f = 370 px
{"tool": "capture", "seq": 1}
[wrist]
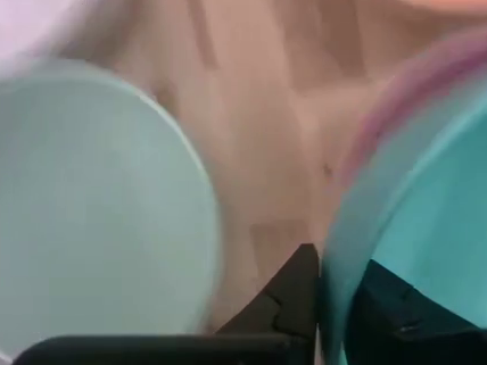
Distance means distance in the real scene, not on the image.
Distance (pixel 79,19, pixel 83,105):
3.9 centimeters.
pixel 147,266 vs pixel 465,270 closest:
Pixel 465,270.
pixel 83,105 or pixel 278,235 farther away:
Pixel 278,235.
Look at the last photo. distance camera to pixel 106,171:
21.8 centimeters.
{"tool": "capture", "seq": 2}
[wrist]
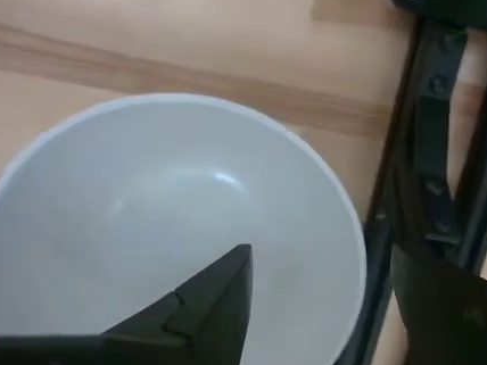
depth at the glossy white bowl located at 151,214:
20.3 centimeters.
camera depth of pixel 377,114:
20.9 centimeters.
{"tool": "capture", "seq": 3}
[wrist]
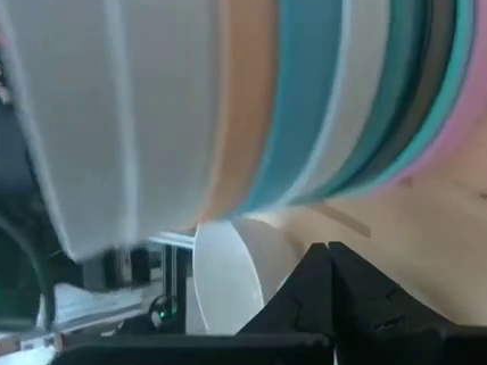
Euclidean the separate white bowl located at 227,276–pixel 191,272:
24.7 centimeters.
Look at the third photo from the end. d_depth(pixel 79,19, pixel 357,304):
10.4 centimeters.
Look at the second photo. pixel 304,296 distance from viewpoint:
18.2 centimeters.
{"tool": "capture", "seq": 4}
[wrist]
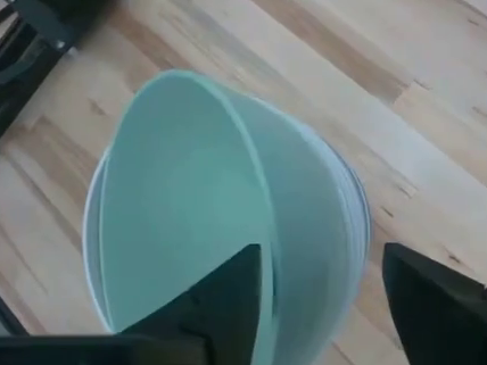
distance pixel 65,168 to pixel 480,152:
48.4 centimeters.
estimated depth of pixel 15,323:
49.9 centimeters.
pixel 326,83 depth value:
39.6 centimeters.
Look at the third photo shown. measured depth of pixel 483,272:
20.4 centimeters.
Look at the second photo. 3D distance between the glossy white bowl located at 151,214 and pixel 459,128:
18.6 centimeters.
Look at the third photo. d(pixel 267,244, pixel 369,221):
9.3 centimeters.
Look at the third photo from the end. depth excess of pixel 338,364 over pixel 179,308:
15.7 centimeters.
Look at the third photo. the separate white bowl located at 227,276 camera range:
41.5 centimeters.
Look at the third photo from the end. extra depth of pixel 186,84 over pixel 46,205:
4.4 centimeters.
